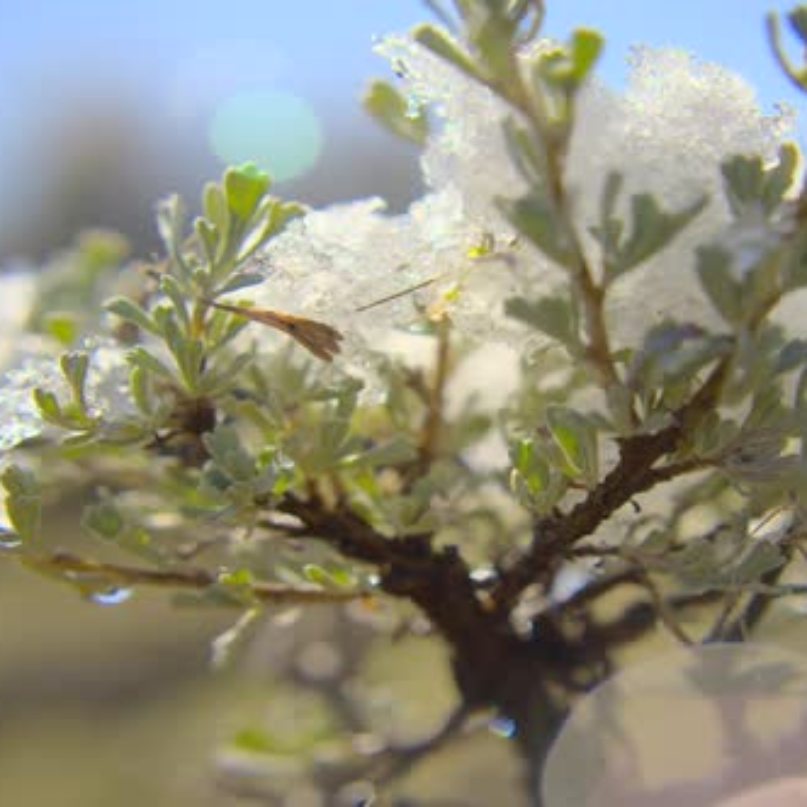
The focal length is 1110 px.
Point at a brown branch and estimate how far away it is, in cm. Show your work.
Pixel: (608, 494)
Edges: (492, 604), (730, 365)
Apparent size = sqrt((730 - 492)^2 + (604 - 365)^2) = 337 px
True size: about 4.4 cm
Depth = focal length * true size / apparent size = 1110 * 4.4 / 337 = 14.5 cm
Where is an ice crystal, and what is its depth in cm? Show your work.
Pixel: (470, 217)
Edges: (261, 300), (781, 115)
Apparent size = sqrt((781 - 261)^2 + (300 - 115)^2) = 552 px
True size: about 7.2 cm
Depth = focal length * true size / apparent size = 1110 * 7.2 / 552 = 14.5 cm
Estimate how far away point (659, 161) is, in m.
0.14
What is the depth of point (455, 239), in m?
0.15
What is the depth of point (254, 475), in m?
0.15
